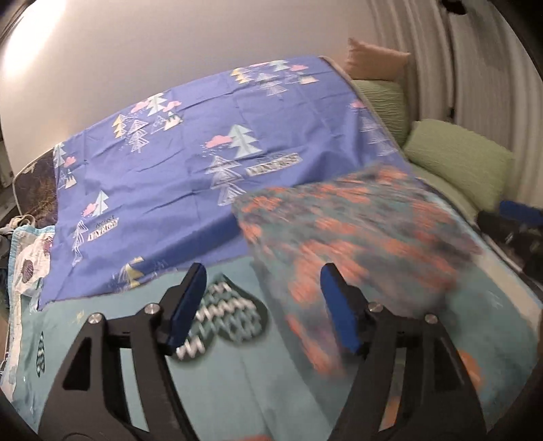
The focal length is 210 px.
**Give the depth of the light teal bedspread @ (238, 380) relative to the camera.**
about 15.9 cm

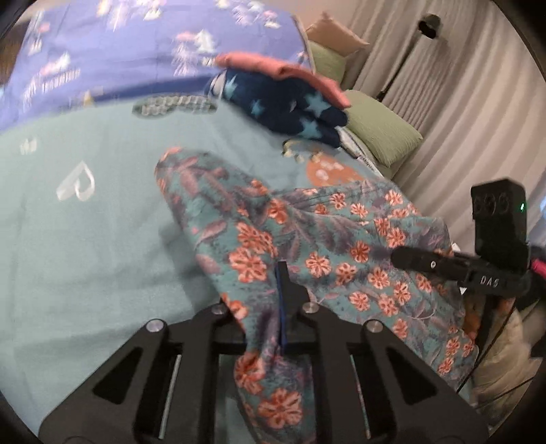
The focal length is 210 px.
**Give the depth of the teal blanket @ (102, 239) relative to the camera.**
about 11.3 cm

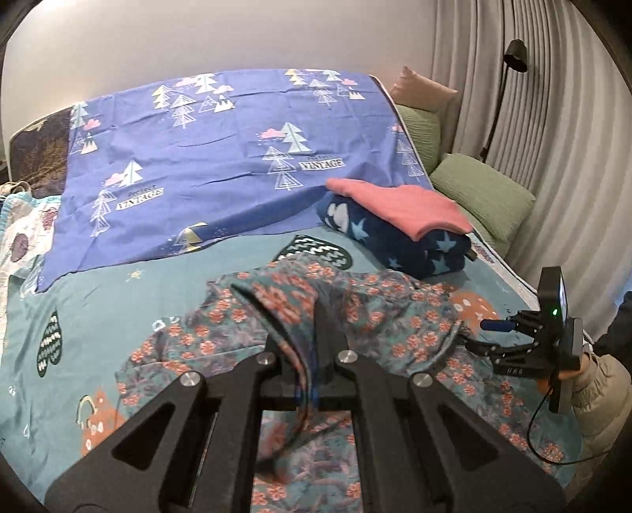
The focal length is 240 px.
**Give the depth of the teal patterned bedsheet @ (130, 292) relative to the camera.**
about 32.1 cm

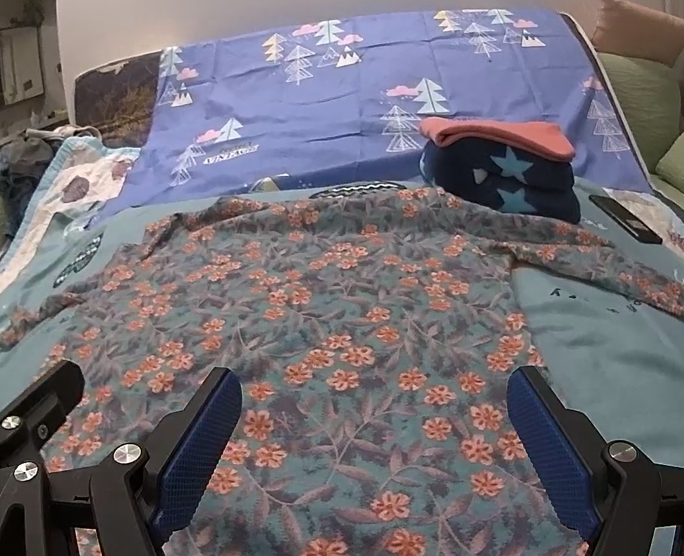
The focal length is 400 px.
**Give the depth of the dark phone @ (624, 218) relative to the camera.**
about 53.2 cm

